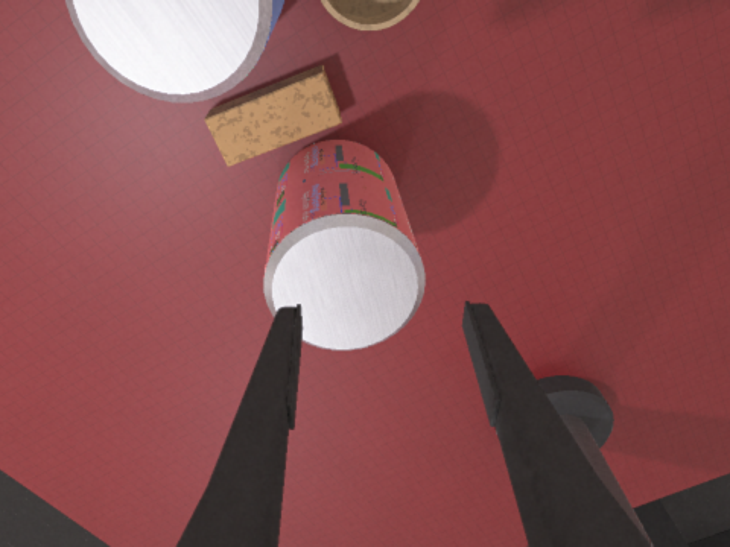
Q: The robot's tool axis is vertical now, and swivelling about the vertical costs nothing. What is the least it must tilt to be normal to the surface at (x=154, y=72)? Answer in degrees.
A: 0
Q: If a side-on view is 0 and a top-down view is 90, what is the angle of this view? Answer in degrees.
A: 58
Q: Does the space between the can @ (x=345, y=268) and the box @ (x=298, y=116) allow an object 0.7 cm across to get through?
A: yes
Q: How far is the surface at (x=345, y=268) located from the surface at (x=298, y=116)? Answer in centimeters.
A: 10.0
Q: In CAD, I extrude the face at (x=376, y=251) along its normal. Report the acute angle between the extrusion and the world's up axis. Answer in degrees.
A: 0
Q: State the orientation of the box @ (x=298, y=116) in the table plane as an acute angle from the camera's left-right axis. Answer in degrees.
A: 19
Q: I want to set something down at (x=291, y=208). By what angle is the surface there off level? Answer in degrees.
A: 90
